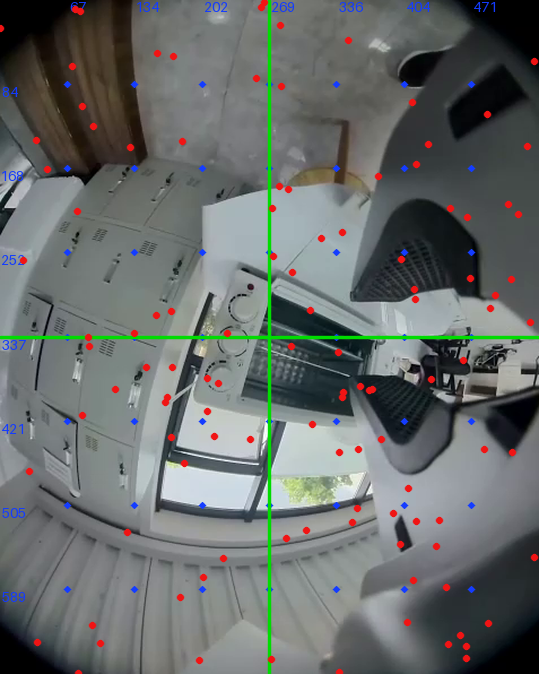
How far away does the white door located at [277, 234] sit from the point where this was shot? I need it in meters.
Around 0.229 meters.
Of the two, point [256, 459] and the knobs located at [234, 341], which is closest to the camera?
The knobs located at [234, 341] is closer to the camera.
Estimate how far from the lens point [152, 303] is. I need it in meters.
The depth is 0.605 meters.
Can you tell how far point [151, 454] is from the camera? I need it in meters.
0.770 meters, roughly.
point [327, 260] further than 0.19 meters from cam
yes
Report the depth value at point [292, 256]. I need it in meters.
About 0.268 meters from the camera.
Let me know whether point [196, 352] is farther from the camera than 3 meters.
no
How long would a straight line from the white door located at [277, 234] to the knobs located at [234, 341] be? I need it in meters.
About 0.177 meters apart.
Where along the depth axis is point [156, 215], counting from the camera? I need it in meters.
Roughly 0.620 meters from the viewpoint.
